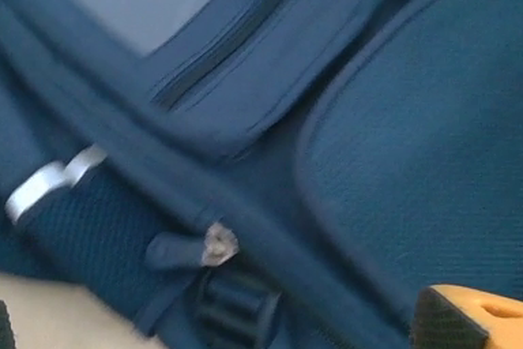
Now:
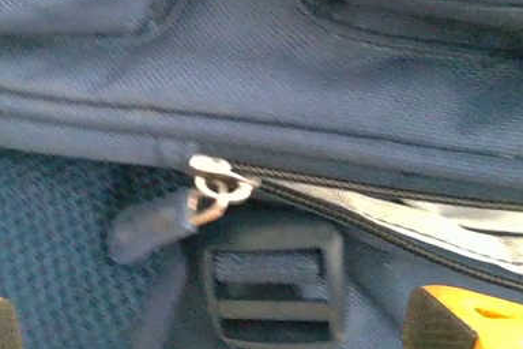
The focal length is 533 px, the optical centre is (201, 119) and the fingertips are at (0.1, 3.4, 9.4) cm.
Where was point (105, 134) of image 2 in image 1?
[178, 193]
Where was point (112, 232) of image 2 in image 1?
[155, 247]
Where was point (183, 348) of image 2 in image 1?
[175, 320]
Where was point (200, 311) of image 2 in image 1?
[190, 305]
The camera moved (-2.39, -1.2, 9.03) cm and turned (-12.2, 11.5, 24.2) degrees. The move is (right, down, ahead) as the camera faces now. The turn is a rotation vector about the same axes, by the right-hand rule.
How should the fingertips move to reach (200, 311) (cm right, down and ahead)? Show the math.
In image 1: (190, 305)
Lens distortion: small
Without the rotation = (190, 305) rotated by (12.2, -11.5, -24.2) degrees = (139, 200)
Disparity in y = 200 - 311 = -111 px
Pixels from centre = 200 - 119 = 81 px
Depth = (focal length * move down - pixels from centre * move ahead) / disparity = (533 * (-1.2) - 81 * 9.03) / (-111) = (-639.6 - 731.43) / (-111) = -1371.03 / (-111) = 12.4 cm
Right of the camera = (x - centre x) * depth / focal length = (200 - 201) * 12.4 / 533 = 0.0 cm
Down from the camera = (y - centre y) * depth / focal length = (311 - 119) * 12.4 / 533 = 4.5 cm
Offset = (right, down, depth) - fingertips = (0.0, 4.5, 12.4) - (0.1, 3.4, 9.4) = (-0.1, 1.1, 3.0) cm
Would the fingertips close on that exact spot? no
